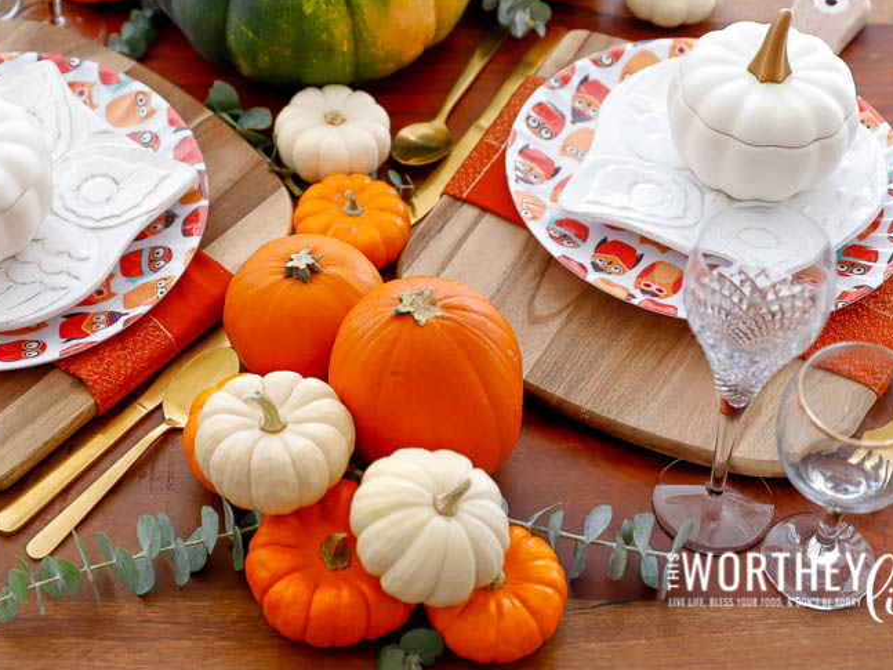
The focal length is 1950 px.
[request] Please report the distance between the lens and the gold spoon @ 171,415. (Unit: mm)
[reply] Roughly 1171 millimeters.
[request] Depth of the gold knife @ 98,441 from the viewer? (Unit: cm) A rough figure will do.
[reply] Roughly 116 centimeters.
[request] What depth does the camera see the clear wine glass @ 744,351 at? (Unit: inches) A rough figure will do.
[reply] Roughly 41 inches.
